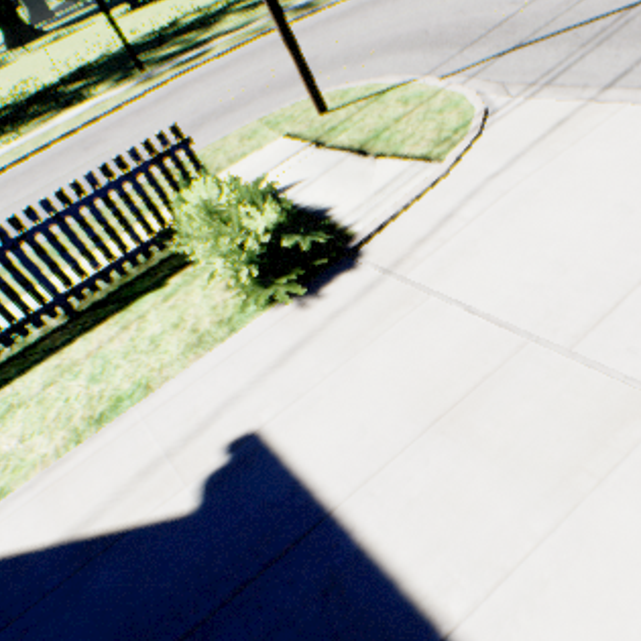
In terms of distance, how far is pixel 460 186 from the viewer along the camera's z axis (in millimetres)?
6928

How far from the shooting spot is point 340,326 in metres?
5.90

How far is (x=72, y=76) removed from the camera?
105 feet

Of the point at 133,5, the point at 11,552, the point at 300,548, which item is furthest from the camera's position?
the point at 133,5

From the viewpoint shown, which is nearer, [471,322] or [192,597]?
[192,597]

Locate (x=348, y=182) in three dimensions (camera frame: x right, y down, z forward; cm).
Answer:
(42, -168, 827)

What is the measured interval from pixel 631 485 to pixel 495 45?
359 inches

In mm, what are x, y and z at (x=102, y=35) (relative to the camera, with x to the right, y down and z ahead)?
(-12691, -17270, 45165)

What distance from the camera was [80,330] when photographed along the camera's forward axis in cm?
850

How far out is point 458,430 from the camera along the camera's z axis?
4.19 metres

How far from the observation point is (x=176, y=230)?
28.9ft

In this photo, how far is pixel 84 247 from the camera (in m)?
8.86

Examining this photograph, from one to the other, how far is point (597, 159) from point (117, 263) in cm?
601

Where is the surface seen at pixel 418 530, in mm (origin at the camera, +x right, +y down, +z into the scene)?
(582, 1239, 3720)

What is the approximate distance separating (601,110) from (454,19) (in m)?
6.89

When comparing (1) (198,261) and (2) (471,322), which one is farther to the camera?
(1) (198,261)

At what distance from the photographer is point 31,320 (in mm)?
8805

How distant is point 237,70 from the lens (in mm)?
17772

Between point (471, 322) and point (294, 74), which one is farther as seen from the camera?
point (294, 74)

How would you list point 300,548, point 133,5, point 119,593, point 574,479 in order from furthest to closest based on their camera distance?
point 133,5
point 119,593
point 300,548
point 574,479

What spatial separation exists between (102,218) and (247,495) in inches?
207

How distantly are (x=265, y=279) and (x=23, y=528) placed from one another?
9.99ft

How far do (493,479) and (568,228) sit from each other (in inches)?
104
